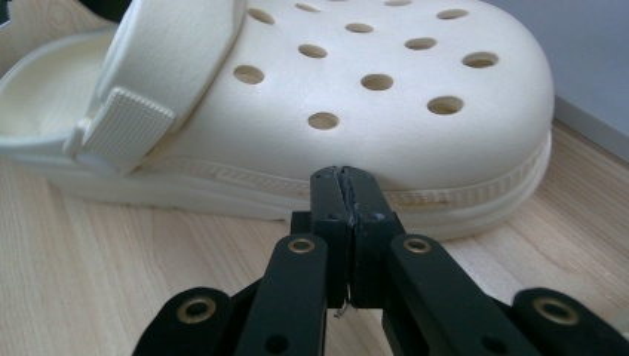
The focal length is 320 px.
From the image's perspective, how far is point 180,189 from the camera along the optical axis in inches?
5.96

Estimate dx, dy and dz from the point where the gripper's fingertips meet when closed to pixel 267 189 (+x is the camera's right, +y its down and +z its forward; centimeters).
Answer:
(-2.7, -0.2, 1.8)

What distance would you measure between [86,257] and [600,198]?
24.7 cm

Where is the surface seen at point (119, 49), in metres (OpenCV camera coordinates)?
(-0.057, -0.037, 0.093)

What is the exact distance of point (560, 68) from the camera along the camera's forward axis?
0.16 meters

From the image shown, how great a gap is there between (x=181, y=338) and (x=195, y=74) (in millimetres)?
85

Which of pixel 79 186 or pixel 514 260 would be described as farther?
pixel 79 186

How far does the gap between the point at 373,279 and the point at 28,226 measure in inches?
8.42

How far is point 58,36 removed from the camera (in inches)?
10.84

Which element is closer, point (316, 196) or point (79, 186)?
point (316, 196)

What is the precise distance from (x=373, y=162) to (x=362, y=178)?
0.034 ft

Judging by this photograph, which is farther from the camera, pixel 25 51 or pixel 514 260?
pixel 25 51

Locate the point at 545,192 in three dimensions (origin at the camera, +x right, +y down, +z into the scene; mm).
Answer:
(101, 6, 140)

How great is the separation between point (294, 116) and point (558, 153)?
12.6 cm

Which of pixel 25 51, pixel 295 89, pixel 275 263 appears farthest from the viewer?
pixel 25 51

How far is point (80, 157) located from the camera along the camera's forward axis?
0.447 feet

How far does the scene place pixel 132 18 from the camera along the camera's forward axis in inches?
3.62

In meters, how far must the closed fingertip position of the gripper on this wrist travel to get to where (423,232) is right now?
0.04

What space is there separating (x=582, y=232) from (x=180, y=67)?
6.46 inches

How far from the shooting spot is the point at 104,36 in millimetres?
190

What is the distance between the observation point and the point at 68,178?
16.4 cm

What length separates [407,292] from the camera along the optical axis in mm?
63

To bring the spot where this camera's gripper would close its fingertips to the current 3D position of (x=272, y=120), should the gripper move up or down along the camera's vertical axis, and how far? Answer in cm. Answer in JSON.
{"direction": "up", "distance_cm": 2.5}

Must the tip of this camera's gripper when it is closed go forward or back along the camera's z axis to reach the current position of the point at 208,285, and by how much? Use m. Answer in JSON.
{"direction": "forward", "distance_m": 0.039}

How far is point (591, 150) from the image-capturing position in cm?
14.4

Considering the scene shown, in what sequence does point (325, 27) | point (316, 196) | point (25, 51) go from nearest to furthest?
point (316, 196) < point (325, 27) < point (25, 51)

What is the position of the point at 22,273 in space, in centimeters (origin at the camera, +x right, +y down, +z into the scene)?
(-15.9, 5.3, 17.5)
